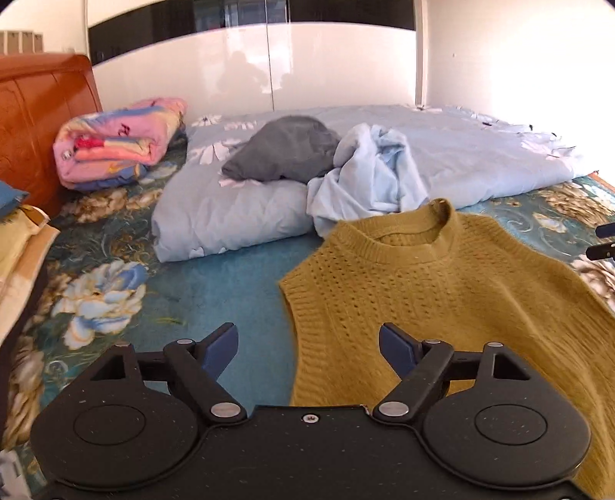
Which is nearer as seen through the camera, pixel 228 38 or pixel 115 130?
pixel 115 130

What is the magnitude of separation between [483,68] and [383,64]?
1490 mm

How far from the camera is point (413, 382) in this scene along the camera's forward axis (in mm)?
71

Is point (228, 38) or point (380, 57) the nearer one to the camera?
point (228, 38)

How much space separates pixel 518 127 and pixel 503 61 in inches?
70.71

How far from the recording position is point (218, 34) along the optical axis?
122.5 centimetres

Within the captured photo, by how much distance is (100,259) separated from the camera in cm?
45.3

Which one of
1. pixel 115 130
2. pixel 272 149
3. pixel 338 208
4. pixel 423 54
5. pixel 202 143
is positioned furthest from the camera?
pixel 423 54

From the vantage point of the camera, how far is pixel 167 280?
40.1 cm

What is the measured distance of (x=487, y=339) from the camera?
26.1 cm

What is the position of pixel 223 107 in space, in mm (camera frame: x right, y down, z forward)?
(-532, -894, 1503)

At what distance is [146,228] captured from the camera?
53.1 cm

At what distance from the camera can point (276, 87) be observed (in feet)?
5.018

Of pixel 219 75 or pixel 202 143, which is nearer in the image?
pixel 202 143

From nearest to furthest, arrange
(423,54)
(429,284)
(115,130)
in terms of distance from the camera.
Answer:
1. (429,284)
2. (115,130)
3. (423,54)

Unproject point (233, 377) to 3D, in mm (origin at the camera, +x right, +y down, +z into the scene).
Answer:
(-82, 126, 272)

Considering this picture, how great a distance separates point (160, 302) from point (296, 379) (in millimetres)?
240

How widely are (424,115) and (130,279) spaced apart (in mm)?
1291

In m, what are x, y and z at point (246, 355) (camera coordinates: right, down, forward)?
(-0.071, 0.108, 0.295)

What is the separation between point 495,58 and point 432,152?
2.564 metres

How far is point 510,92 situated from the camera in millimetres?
1895

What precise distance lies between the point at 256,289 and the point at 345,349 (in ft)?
0.530

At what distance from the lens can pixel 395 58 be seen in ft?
5.215
